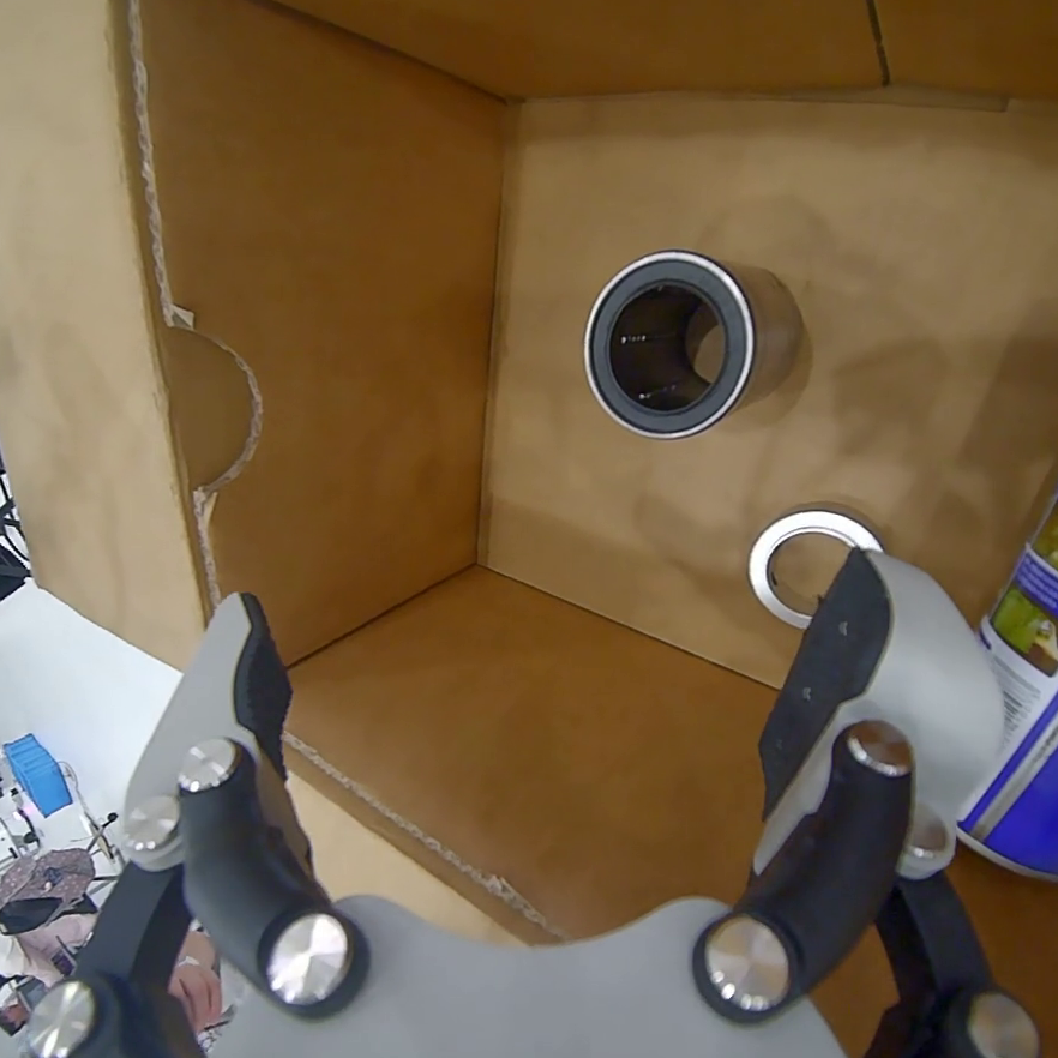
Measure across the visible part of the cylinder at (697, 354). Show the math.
Actual size ≈ 5.0 cm
Edges: (640, 258), (731, 410)
Size in the image = √((731 - 640)² + (410 - 258)²) = 177 px
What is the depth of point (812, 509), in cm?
21.1
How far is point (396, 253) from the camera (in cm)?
21.2
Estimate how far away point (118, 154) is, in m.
0.139
